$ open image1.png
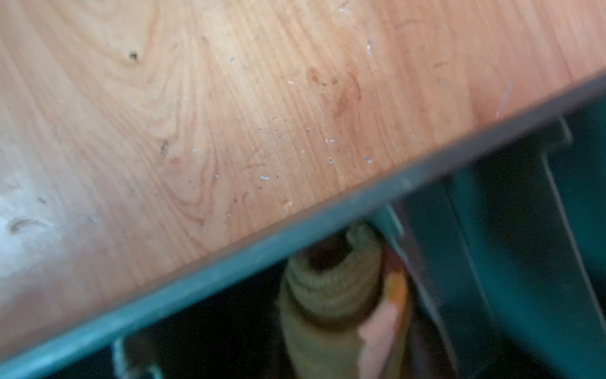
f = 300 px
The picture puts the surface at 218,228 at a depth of 14.5 cm.
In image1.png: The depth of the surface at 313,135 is 14.8 cm.
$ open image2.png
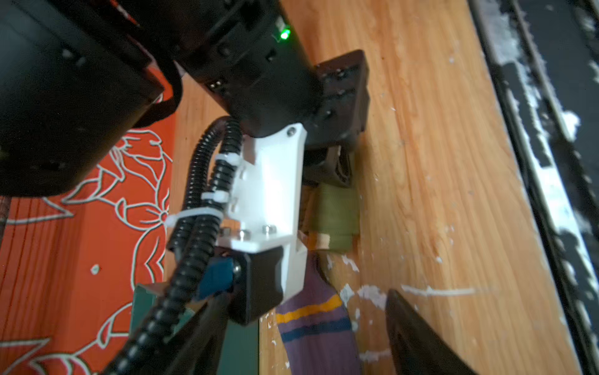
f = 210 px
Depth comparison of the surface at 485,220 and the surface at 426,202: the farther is the surface at 426,202.
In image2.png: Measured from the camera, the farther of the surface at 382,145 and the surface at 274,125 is the surface at 382,145.
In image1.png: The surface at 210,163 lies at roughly 14.4 cm from the camera.
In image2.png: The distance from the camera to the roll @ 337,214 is 18.0 cm.
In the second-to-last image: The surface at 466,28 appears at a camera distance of 15.6 cm.
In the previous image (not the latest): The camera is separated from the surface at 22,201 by 13.7 cm.
